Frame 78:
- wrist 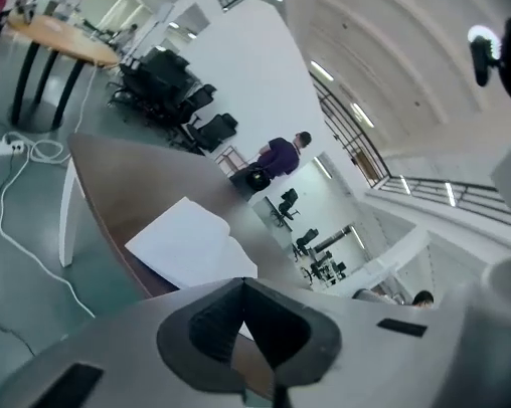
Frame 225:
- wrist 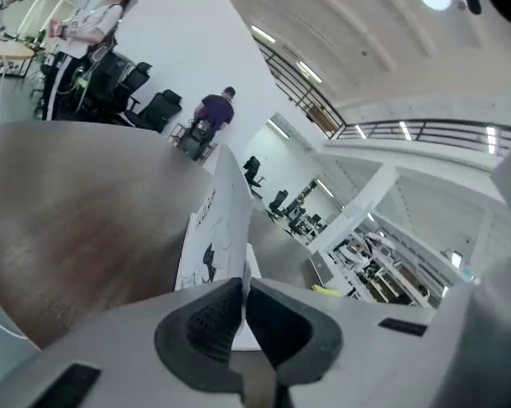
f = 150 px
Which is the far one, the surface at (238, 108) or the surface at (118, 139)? surface at (238, 108)
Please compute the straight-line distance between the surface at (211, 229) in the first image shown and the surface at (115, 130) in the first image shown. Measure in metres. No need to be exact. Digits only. 2.0
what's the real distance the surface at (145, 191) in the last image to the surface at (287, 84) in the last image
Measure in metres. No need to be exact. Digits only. 5.2
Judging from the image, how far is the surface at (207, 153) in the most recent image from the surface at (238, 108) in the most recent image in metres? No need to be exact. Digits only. 1.0
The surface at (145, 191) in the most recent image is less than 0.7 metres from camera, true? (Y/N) Y.
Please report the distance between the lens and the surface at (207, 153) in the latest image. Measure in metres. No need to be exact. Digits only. 2.5
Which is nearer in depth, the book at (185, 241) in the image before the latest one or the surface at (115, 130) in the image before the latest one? book at (185, 241) in the image before the latest one
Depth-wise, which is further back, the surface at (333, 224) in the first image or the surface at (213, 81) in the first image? surface at (333, 224) in the first image
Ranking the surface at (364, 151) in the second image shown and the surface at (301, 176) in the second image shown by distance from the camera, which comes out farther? surface at (301, 176) in the second image shown
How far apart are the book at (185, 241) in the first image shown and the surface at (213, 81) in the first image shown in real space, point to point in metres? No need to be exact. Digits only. 3.5
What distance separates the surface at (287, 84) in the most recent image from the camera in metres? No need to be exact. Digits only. 3.8
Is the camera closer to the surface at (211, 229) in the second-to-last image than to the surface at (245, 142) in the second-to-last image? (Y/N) Y.
